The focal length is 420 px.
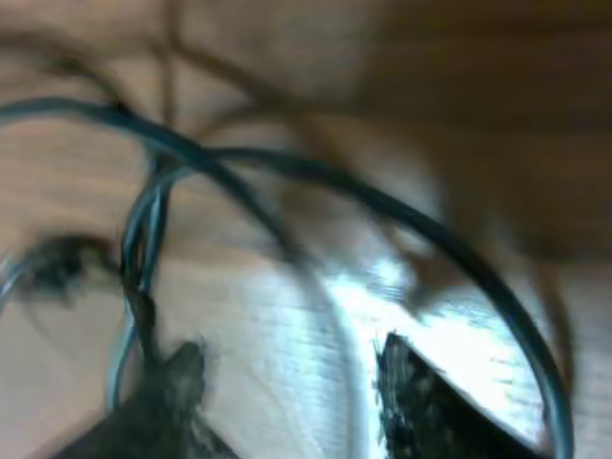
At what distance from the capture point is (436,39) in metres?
0.080

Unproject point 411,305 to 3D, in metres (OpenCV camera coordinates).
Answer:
(0.026, 0.019, 0.105)

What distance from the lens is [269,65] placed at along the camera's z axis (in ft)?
0.305

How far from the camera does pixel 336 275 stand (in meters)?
0.109

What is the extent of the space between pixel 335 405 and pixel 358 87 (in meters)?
0.093

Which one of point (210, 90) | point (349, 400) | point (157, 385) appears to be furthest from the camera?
point (349, 400)

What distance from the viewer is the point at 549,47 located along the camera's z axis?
0.075 metres

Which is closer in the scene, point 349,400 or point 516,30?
point 516,30

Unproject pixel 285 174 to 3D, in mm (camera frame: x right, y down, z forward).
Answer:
(-5, -13, 103)

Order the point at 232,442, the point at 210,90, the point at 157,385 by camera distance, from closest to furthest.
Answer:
the point at 157,385, the point at 210,90, the point at 232,442

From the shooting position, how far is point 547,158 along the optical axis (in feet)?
0.269

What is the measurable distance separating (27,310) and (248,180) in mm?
132

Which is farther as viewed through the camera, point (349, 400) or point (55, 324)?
point (55, 324)

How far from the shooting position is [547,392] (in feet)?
0.334

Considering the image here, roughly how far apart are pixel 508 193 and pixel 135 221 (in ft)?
0.335

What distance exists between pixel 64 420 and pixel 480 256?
213 mm

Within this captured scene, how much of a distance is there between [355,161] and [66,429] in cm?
20.8

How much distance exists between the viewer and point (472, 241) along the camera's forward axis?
0.307 ft

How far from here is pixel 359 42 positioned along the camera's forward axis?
0.278 feet

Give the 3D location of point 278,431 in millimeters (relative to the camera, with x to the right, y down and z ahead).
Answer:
(-10, 69, 144)

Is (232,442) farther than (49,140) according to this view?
Yes

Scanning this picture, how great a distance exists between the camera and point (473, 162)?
8.7 centimetres
